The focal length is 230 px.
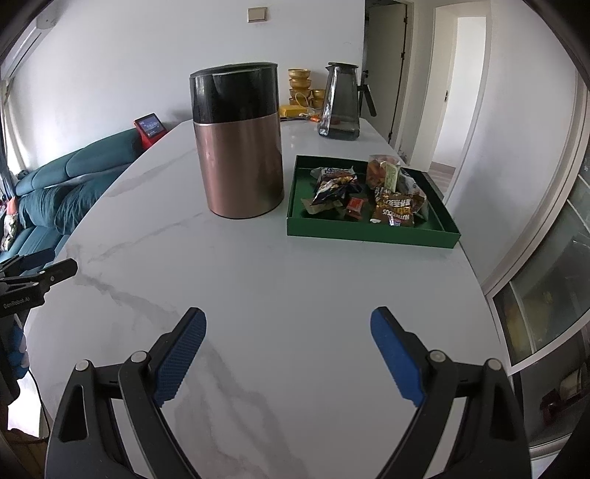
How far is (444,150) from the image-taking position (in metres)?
1.969

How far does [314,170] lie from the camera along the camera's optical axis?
1.402 feet

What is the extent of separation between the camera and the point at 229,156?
29.0 centimetres

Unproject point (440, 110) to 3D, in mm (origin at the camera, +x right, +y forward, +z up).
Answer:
(1520, 1581, 1369)

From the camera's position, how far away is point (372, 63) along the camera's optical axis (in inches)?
77.10

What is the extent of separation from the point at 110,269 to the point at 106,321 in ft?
0.322

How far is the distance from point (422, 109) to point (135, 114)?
7.753 ft

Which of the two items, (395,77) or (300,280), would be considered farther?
(395,77)

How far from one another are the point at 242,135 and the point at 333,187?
15.4cm

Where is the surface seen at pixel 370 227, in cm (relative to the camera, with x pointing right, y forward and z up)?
(11.7, 31.3, 2.8)

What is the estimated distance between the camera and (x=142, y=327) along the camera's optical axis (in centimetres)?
22.8

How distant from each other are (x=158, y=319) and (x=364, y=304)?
0.257 m

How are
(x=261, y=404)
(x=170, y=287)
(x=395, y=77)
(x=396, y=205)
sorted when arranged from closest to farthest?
(x=261, y=404), (x=170, y=287), (x=396, y=205), (x=395, y=77)

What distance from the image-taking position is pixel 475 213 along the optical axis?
1.122m

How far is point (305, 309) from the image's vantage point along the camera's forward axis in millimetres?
257

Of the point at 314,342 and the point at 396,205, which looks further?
the point at 396,205

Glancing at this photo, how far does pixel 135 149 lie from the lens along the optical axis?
0.839 m
